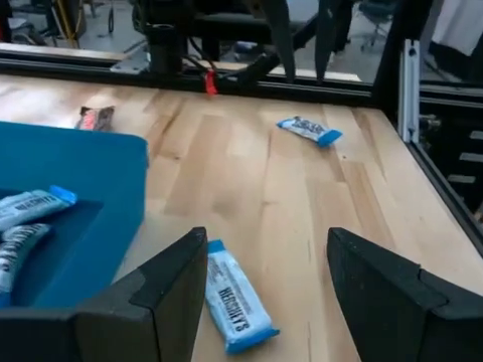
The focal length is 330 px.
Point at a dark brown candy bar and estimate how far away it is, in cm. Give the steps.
Location: (97, 117)
Edge pixels: (81, 118), (111, 118)
Size in the image = 111 − 81 = 30 px
True size ≈ 3.5 cm
Distance = focal length × true size / size in the image = 330 × 3.5 / 30 = 38.5 cm
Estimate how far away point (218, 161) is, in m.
0.36
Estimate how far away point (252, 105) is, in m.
0.50
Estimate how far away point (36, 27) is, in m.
3.93
